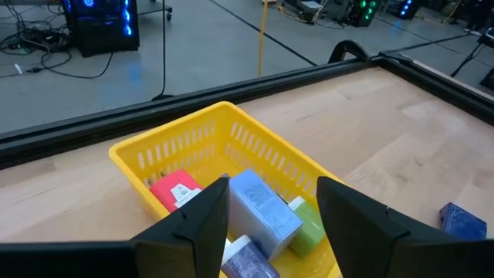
to line up with the gripper, the yellow tray @ <213, 143> should go in the frame to the right.
Horizontal side of the fingertips where the blue block @ <461, 224> appears: right
Gripper direction (vertical, image) to get away from the blue block @ <461, 224>: up.
